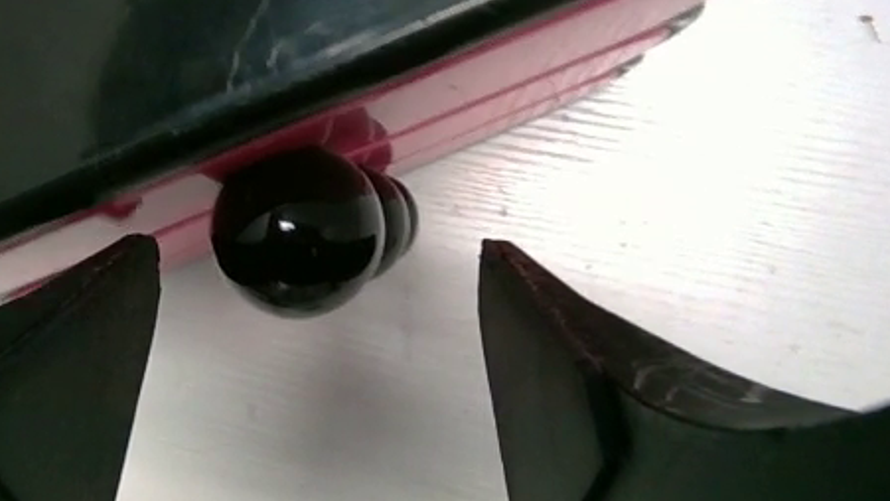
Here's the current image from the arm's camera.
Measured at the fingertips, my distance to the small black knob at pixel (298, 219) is 2.9 cm.
